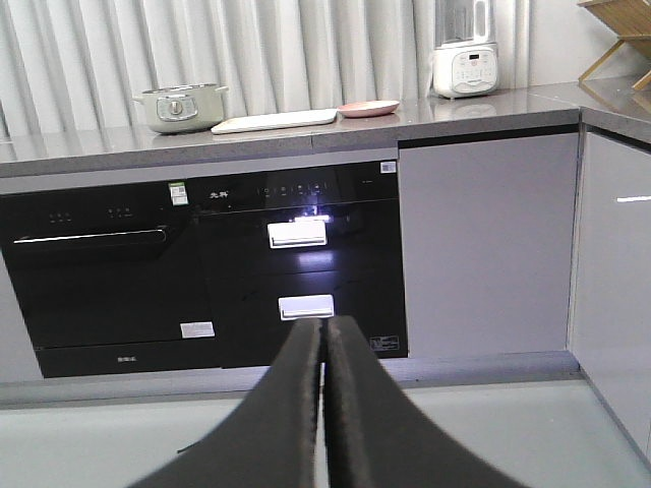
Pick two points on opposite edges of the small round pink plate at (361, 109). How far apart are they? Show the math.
Physical size ≈ 17.6 cm
Edges: (339, 111), (397, 106)
Size in the image = √((397 - 339)² + (111 - 106)²) = 58 px
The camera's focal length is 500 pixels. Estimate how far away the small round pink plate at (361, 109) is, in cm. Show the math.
Depth = focal length · physical size / size in the image = 500 · 17.6 / 58 = 151.7 cm
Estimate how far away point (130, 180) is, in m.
1.409
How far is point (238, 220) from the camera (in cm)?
143.6
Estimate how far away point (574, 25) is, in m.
1.774
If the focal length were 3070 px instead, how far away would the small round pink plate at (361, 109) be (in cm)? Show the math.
Depth = focal length · physical size / size in the image = 3070 · 17.6 / 58 = 931.6 cm
